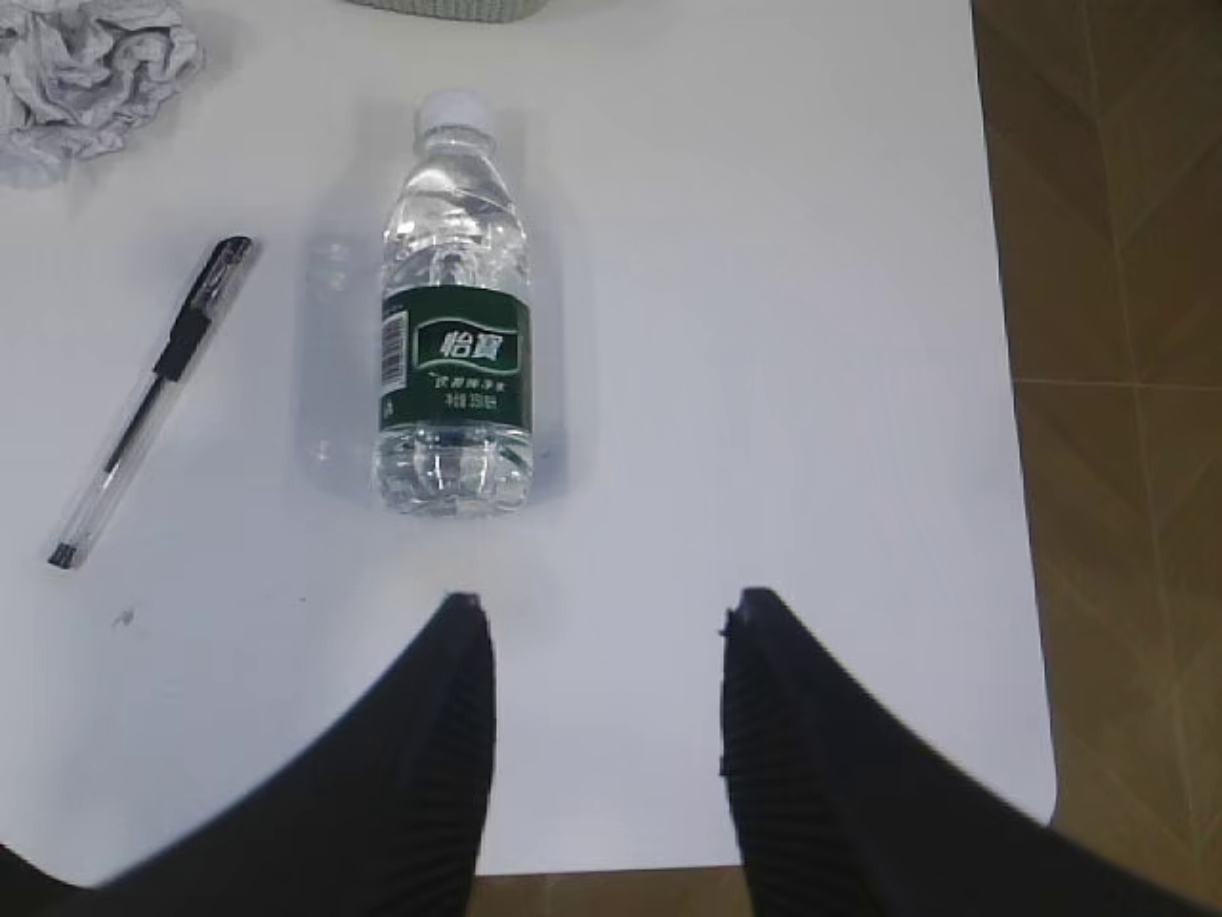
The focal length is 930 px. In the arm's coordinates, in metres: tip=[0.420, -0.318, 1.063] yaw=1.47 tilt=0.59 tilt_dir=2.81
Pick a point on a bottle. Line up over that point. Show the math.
Bottle: at (455, 457)
Spot straight below the gripper: (495, 580)
Offset right in the image ≈ -0.017 m
Offset up in the image ≈ 0.047 m
Image right, in the arm's axes = (cos(yaw), sin(yaw)) = (cos(1.47), sin(1.47)) = (0.101, 0.995)
Image up, in the arm's axes = (-sin(yaw), cos(yaw)) = (-0.995, 0.101)
Move = offset right * image right + offset up * image up = -0.017 * (0.101, 0.995) + 0.047 * (-0.995, 0.101) = (-0.048, -0.012) m
Goal = tip + move = (0.420, -0.318) + (-0.048, -0.012) = (0.372, -0.330) m
Length of the move = sqrt((-0.048)^2 + (-0.012)^2) = 0.049 m
Already lined up (within 0.02 m)? 0.049 >= 0.02, so no
